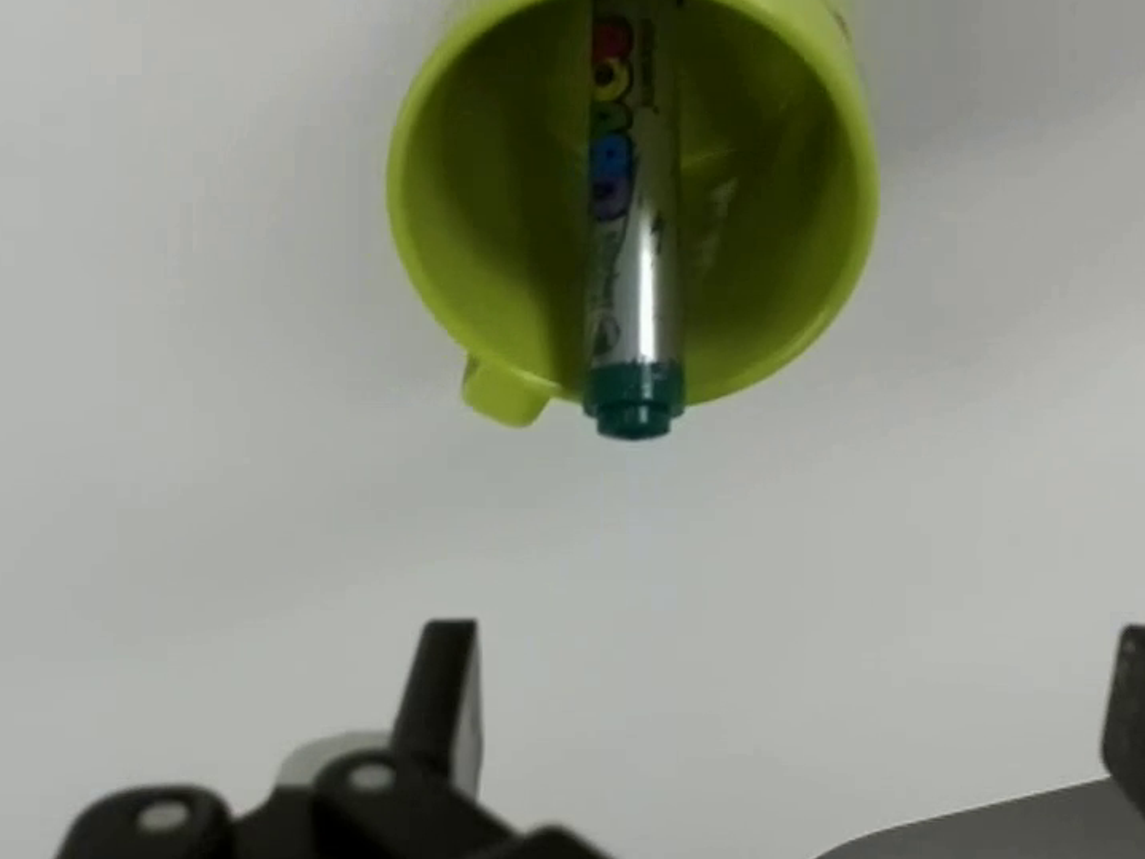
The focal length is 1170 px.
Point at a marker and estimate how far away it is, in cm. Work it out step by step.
Pixel: (634, 396)
Opposite edges: (588, 214), (677, 214)
Span in pixels = 677 - 588 = 89 px
Actual span ~ 1.7 cm
Distance from the camera = focal length * actual span / span in pixels = 1170 * 1.7 / 89 = 22.3 cm
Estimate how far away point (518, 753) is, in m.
0.507
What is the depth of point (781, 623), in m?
0.432
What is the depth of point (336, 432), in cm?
38.1
